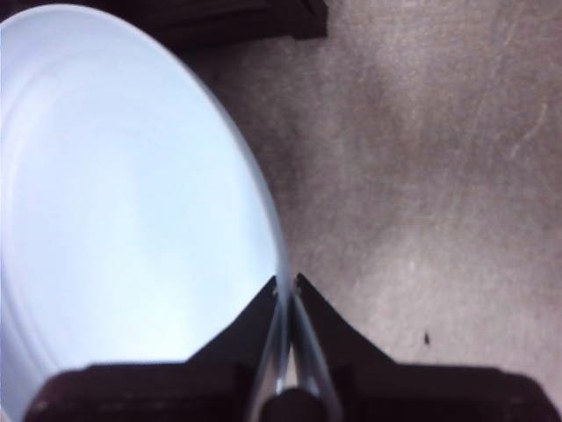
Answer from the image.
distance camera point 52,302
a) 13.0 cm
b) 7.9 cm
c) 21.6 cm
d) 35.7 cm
c) 21.6 cm
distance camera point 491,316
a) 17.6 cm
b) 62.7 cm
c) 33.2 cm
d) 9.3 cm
a) 17.6 cm
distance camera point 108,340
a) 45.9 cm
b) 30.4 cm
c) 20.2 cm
c) 20.2 cm
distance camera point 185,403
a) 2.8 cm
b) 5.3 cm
b) 5.3 cm
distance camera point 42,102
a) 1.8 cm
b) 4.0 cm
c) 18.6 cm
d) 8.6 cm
c) 18.6 cm
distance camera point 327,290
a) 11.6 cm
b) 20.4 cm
b) 20.4 cm
